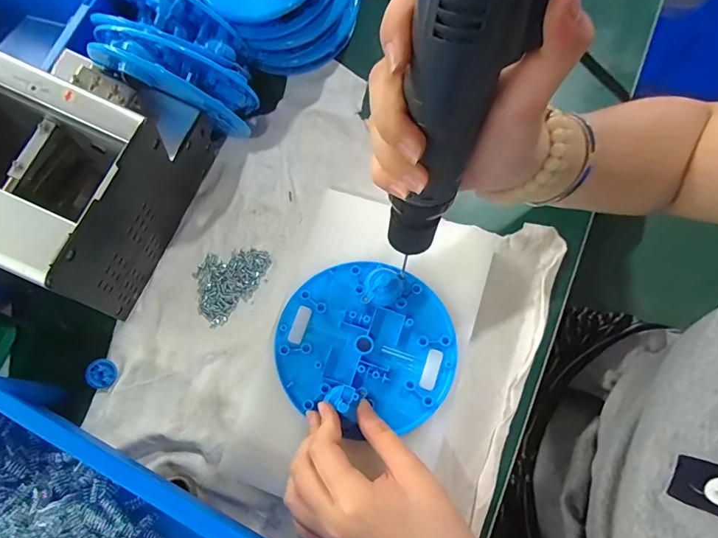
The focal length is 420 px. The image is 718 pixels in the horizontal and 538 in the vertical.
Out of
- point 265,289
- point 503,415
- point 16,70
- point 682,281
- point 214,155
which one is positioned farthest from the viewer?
point 682,281

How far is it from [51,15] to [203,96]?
0.276m

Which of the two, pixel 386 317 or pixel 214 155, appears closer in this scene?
pixel 386 317

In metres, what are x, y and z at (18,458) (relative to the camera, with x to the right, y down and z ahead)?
(-0.250, 0.139, 0.269)

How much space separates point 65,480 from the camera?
0.266 metres

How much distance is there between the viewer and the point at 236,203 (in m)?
0.395

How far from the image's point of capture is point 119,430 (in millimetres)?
307

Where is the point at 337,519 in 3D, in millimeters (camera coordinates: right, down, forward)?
(-14, 151, 241)

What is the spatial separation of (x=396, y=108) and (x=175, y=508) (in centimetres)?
25.2

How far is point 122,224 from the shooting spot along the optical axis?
1.161 feet

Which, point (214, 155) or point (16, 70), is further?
point (214, 155)

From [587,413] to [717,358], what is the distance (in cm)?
16.5

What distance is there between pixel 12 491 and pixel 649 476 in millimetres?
402

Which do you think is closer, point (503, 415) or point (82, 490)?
point (82, 490)

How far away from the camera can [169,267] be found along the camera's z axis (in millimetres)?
368

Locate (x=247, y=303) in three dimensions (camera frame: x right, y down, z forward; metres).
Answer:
(-0.101, 0.031, 0.362)

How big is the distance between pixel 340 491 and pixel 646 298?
133.0 centimetres

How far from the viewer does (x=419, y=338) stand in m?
0.325

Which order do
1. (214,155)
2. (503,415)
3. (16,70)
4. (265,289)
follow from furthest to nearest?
(214,155)
(265,289)
(503,415)
(16,70)

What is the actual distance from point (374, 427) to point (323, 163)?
25.1 cm

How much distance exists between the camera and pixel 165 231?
14.76 inches

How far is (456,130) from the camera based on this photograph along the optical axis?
215 mm

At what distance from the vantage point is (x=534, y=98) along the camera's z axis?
7.79 inches
